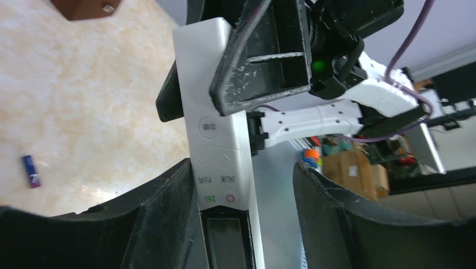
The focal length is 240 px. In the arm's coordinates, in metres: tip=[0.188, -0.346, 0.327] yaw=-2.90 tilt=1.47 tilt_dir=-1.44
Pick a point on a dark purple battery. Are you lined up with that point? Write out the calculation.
Dark purple battery: pixel (28, 165)
Where the gripper would land if lowered vertically: (73, 228)
Error right in the image ≈ -0.077 m
Error up in the image ≈ 0.065 m
Image right, in the arm's axes = (cos(yaw), sin(yaw)) = (cos(-2.90), sin(-2.90)) = (-0.971, -0.239)
Image up, in the arm's axes = (-sin(yaw), cos(yaw)) = (0.239, -0.971)
Move = error right × image right + error up × image up = -0.077 × (-0.971, -0.239) + 0.065 × (0.239, -0.971) = (0.090, -0.045) m
New position = tip + move = (0.188, -0.346) + (0.090, -0.045) = (0.278, -0.391) m
Distance to move = √(0.090² + (-0.045)²) = 0.101 m
Lined up (within 0.02 m)? 0.101 ≥ 0.02, so no
